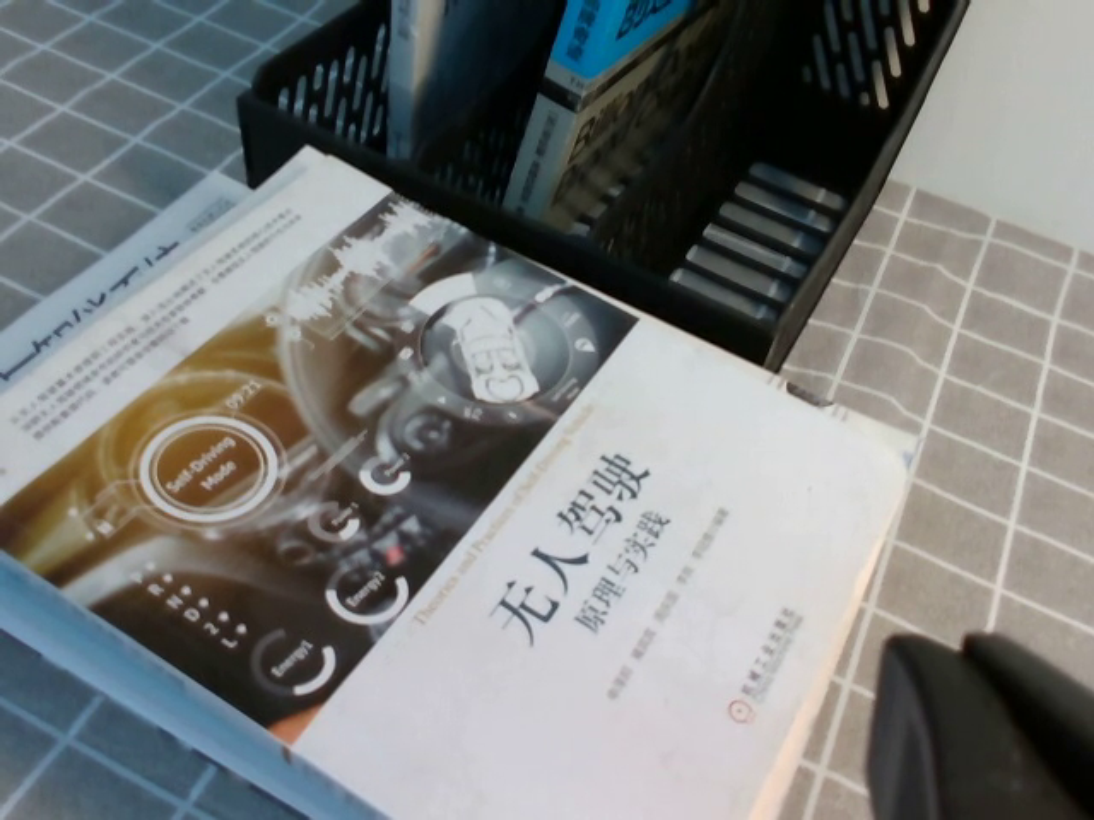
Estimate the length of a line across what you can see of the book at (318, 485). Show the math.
True size ≈ 24.3 cm
Endpoints: (52, 355), (807, 725)
Apparent size = √((807 - 52)² + (725 - 355)²) = 841 px
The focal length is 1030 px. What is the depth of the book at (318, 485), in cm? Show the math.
Distance = focal length · true size / apparent size = 1030 · 24.3 / 841 = 29.8 cm
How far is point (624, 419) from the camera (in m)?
0.332
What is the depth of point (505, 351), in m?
0.344
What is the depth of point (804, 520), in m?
0.316
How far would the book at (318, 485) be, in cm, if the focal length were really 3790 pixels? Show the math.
Distance = focal length · true size / apparent size = 3790 · 24.3 / 841 = 109.5 cm
